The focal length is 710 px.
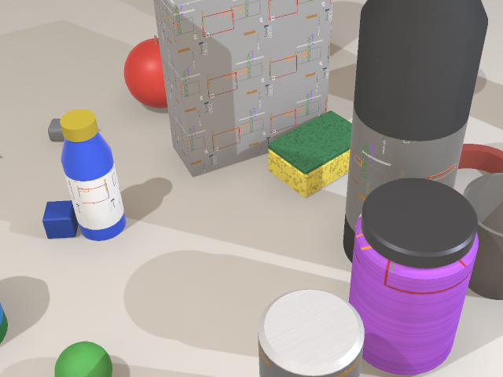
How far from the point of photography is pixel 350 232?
0.62 meters

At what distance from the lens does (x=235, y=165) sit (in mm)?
748

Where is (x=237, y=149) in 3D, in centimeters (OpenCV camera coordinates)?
(-1.4, -4.0, 73.8)

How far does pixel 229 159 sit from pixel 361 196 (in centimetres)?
20.0

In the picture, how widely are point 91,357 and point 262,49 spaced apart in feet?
1.07

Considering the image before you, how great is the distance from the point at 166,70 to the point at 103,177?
13.6 cm

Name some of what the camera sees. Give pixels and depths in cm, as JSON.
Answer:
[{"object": "sponge", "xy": [312, 153], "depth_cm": 70.0}, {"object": "block", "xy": [60, 220], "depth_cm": 65.7}]

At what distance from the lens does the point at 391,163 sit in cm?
53.8

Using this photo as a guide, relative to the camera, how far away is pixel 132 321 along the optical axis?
0.60m

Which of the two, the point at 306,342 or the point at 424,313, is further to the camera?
the point at 424,313

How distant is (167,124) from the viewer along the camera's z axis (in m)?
0.81

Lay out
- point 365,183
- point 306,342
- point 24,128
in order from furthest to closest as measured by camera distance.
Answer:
point 24,128 > point 365,183 > point 306,342

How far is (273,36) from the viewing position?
0.67m

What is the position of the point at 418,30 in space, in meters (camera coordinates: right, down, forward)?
(0.110, -0.104, 0.466)

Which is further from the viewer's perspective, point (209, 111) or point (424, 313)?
point (209, 111)

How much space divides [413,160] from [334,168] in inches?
7.21

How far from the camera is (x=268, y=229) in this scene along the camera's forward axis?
67.4 centimetres

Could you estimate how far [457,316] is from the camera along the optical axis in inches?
20.50
